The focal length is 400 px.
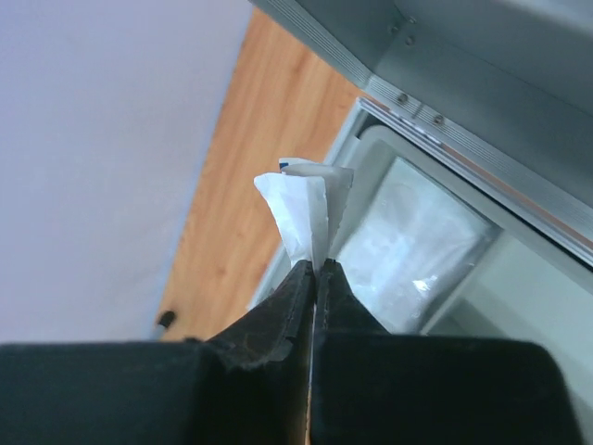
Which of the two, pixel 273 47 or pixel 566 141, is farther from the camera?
pixel 273 47

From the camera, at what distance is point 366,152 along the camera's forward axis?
0.205m

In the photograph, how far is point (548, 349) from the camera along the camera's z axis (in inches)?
7.23

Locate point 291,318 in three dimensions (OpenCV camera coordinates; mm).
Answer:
(-1, 21, 89)

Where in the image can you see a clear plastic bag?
[414,245]

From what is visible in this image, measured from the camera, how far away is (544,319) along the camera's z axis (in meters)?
0.184

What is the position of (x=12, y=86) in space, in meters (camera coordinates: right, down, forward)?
(-0.213, -0.103, 0.316)

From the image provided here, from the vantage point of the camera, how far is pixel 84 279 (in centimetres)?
46.9

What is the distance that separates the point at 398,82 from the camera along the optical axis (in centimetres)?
17.9

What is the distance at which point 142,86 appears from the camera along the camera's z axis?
383mm

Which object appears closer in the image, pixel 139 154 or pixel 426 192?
pixel 426 192

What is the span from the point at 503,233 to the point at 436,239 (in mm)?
36

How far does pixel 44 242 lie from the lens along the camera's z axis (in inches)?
16.08

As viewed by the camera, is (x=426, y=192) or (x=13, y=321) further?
(x=13, y=321)

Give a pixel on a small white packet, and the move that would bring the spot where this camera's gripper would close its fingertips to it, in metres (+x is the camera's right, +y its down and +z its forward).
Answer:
(302,206), offset (-0.004, -0.023, -0.013)

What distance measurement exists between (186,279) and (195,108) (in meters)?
0.218

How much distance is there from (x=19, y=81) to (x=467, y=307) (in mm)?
355

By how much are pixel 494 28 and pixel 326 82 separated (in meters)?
0.242

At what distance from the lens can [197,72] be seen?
0.410 meters
